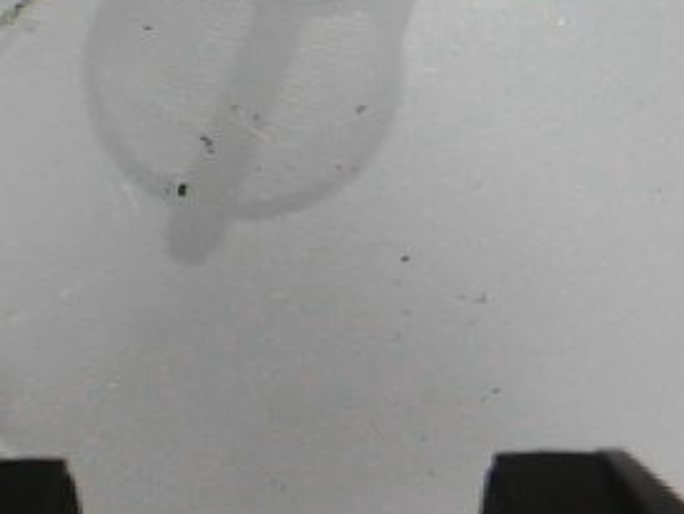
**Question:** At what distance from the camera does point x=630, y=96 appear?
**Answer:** 36.5 centimetres.

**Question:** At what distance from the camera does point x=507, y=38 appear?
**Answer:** 36.8 centimetres.

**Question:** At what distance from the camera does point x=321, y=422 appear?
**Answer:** 33.0 centimetres.

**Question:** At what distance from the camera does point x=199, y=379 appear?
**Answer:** 33.1 centimetres.

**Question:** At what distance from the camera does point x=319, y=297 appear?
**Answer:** 34.0 centimetres.

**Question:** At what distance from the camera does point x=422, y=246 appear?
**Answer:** 34.7 centimetres.

